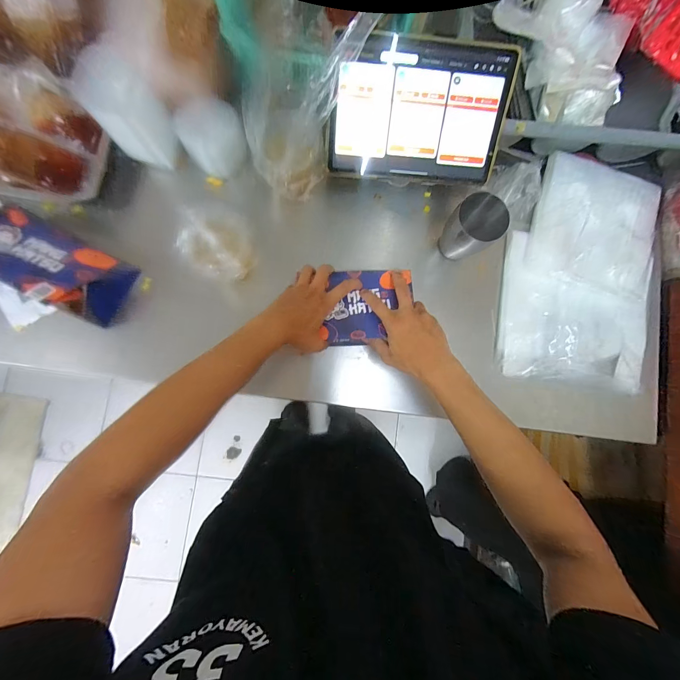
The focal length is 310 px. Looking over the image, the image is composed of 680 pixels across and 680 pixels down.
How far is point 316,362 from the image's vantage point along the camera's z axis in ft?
2.20

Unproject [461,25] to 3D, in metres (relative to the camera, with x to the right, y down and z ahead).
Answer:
(0.192, -0.498, 0.493)

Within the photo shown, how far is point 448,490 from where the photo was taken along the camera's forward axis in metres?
1.21

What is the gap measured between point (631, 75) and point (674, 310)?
450mm

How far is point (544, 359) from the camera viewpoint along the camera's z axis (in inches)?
20.11

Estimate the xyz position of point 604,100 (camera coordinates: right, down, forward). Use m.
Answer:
(0.405, -0.366, 0.477)

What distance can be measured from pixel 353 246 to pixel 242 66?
323 millimetres

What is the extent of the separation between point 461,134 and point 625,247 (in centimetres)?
35.1

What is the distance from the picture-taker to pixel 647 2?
0.51 m

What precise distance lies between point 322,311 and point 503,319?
1.043ft

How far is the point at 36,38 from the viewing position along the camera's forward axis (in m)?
0.48

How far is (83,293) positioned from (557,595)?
2.143 feet

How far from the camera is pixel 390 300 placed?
461mm

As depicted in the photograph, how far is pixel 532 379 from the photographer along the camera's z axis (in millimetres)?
513

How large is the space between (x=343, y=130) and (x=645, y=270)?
22.29 inches

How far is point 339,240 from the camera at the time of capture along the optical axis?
2.037 feet

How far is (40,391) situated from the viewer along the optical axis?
1.31 m

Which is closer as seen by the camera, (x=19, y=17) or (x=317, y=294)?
(x=317, y=294)

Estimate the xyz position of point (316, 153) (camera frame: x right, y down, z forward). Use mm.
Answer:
(-35, -275, 459)

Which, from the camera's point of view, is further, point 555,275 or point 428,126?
point 555,275
